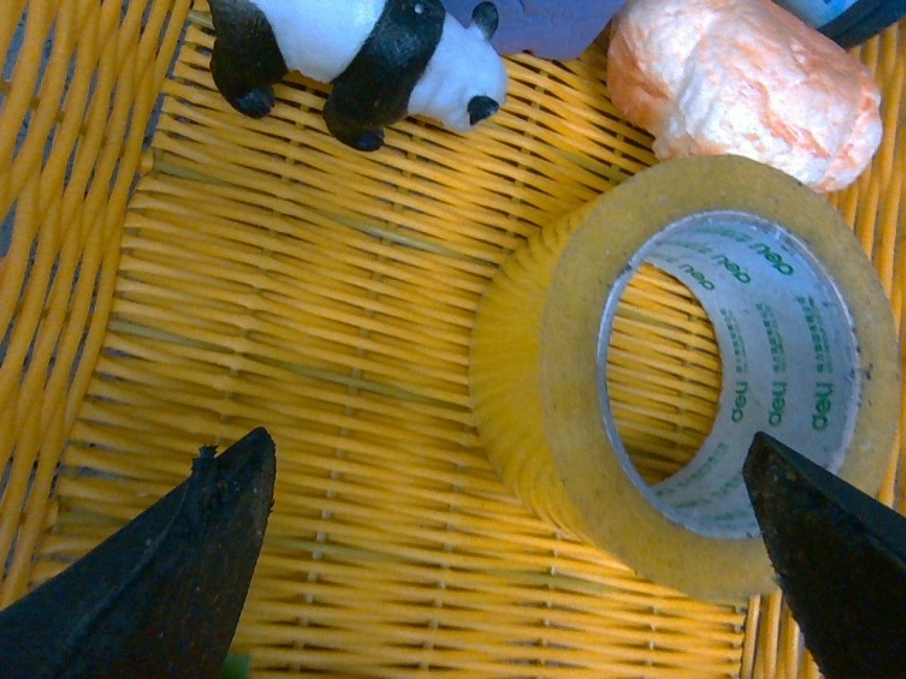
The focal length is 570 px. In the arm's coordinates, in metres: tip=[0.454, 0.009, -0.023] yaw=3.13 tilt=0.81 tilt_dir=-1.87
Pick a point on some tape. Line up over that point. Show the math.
Tape: pixel (775, 268)
Spot straight below the gripper: (421, 464)
Error right in the picture: about 0.088 m
Error up in the picture: about 0.055 m
Picture right, in the arm's axes = (cos(yaw), sin(yaw)) = (cos(3.13), sin(3.13)) = (-1.000, 0.012)
Picture up, in the arm's axes = (-sin(yaw), cos(yaw)) = (-0.012, -1.000)
Move = error right * picture right + error up * picture up = 0.088 * (-1.000, 0.012) + 0.055 * (-0.012, -1.000) = (-0.089, -0.054) m
Goal = tip + move = (0.454, 0.009) + (-0.089, -0.054) = (0.365, -0.045) m
Distance to move = sqrt((-0.089)^2 + (-0.054)^2) = 0.104 m
Lined up to begin with (within 0.02 m)? 0.104 >= 0.02, so no
